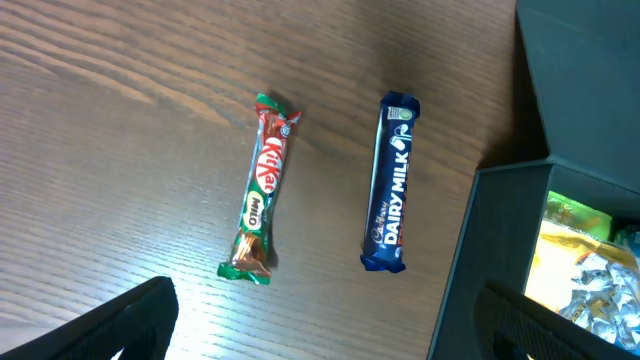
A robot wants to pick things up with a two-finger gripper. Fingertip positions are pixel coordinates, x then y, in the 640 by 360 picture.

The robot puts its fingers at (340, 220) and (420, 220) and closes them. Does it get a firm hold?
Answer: Yes

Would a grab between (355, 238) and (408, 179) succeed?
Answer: No

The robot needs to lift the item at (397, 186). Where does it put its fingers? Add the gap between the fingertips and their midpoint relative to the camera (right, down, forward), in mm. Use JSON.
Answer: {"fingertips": [[359, 180], [410, 184]], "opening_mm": 44, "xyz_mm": [53, 2, 273]}

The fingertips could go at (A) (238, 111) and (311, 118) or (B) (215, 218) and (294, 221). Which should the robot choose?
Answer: B

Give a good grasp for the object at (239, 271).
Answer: [[236, 183], [290, 193]]

